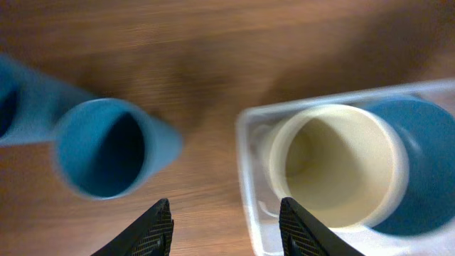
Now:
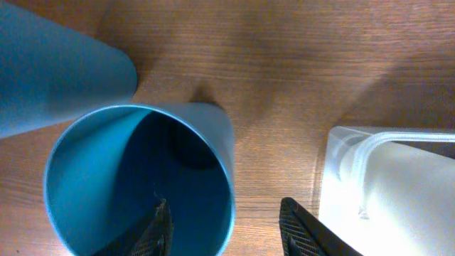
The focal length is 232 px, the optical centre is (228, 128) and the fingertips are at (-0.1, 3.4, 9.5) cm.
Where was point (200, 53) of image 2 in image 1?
[151, 90]
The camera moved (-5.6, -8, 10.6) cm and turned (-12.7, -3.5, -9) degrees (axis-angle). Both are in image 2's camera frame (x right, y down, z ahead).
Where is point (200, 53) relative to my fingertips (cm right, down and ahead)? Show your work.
Same point in image 1: (151, 90)
Lens distortion: small
Corrected for the turn = (151, 90) rotated by (12.7, 3.5, 9) degrees = (173, 24)
Parallax in y = 24 - 53 = -29 px
Pixels from centre = 24 - 128 = -104 px
Depth = (focal length * move down - pixels from centre * move ahead) / parallax = (232 * (-8) - (-104) * 10.6) / (-29) = (-1856 - (-1102.4)) / (-29) = -753.6 / (-29) = 26.0 cm
Right of the camera = (x - centre x) * depth / focal length = (200 - 228) * 26.0 / 232 = -3.1 cm
Down from the camera = (y - centre y) * depth / focal length = (53 - 128) * 26.0 / 232 = -8.4 cm
From the fingertips = (right, down, depth) - fingertips = (-3.1, -8.4, 26.0) - (-0.1, 3.4, 9.5) = (-3.0, -11.8, 16.5) cm
Between the fingers? no
